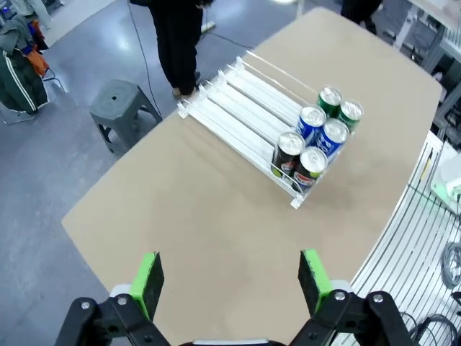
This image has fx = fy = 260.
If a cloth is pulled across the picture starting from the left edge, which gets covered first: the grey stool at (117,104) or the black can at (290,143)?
The grey stool
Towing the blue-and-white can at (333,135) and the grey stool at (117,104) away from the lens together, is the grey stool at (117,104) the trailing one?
No
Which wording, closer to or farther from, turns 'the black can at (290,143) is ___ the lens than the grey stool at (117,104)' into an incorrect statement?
Farther from
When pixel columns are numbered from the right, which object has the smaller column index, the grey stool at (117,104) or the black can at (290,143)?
The black can
